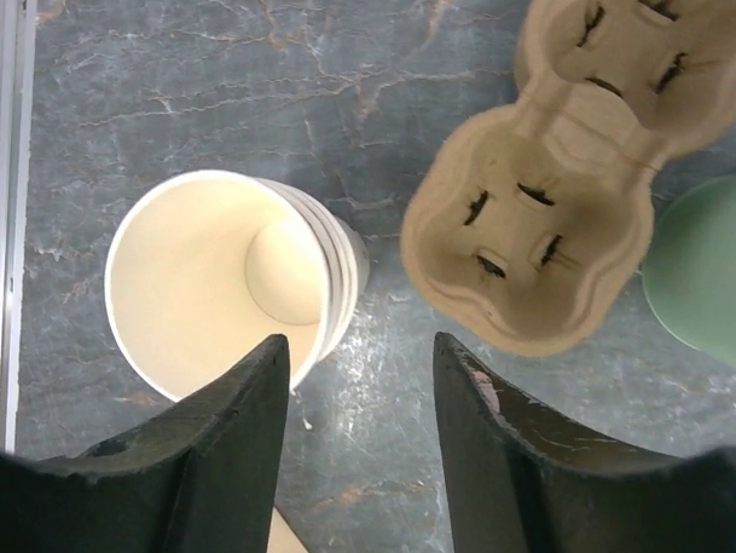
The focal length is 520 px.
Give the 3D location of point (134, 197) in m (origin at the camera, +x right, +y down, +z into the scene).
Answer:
(-0.164, -0.055, 0.366)

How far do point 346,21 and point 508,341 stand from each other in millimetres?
223

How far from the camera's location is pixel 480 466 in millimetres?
88

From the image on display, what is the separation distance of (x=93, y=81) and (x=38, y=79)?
45 mm

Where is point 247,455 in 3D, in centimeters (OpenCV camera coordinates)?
(-2.2, 3.3, 9.6)

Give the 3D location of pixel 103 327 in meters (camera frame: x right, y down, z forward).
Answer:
(-0.194, 0.037, 0.380)

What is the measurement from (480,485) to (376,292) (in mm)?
255

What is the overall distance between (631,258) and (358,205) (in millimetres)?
166

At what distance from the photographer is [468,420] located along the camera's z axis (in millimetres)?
98

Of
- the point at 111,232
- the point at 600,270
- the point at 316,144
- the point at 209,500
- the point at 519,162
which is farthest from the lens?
the point at 111,232

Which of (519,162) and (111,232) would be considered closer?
(519,162)

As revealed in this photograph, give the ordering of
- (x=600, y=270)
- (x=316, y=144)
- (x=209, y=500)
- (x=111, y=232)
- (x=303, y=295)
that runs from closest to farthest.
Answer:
1. (x=209, y=500)
2. (x=600, y=270)
3. (x=303, y=295)
4. (x=316, y=144)
5. (x=111, y=232)

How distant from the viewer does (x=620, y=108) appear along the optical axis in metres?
0.235

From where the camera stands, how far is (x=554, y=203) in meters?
0.279

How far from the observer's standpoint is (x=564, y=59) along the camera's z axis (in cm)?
26.7

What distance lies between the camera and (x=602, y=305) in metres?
0.242

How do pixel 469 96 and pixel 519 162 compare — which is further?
pixel 469 96

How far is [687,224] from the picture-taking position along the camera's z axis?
266 millimetres

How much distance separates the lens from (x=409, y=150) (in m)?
0.330

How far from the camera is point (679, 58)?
263 millimetres

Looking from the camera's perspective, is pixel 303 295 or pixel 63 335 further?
pixel 63 335

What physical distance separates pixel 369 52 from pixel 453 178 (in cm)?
13.0

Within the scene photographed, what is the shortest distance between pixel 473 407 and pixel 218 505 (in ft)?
0.149
